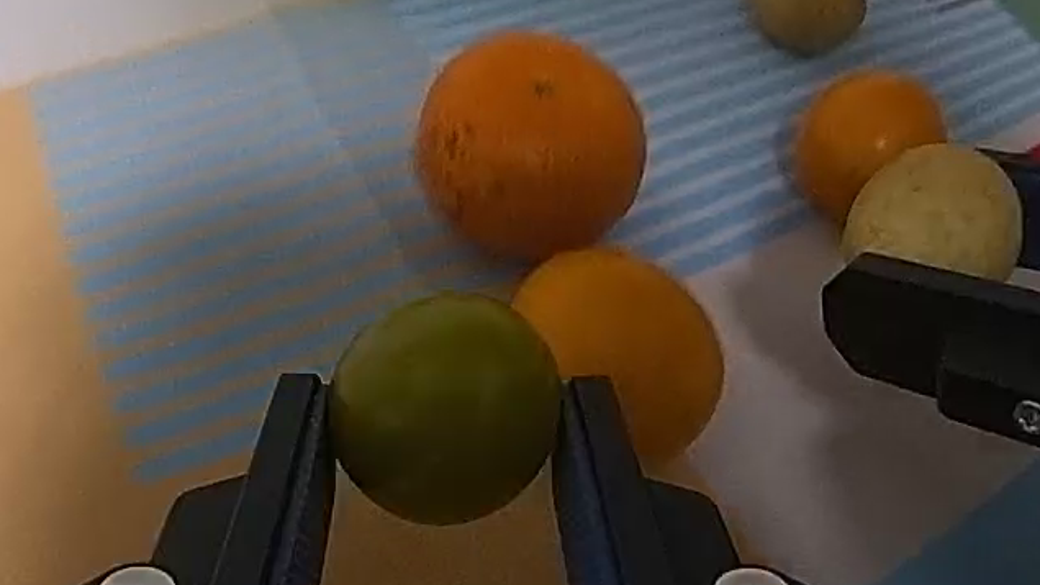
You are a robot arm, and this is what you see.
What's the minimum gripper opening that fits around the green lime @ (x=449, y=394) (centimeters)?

~2.6 centimeters

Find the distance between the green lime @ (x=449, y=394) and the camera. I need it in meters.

~0.108 meters

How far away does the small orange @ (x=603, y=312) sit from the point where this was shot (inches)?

~5.9 inches

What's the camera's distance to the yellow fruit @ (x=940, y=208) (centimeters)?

~13.4 centimeters

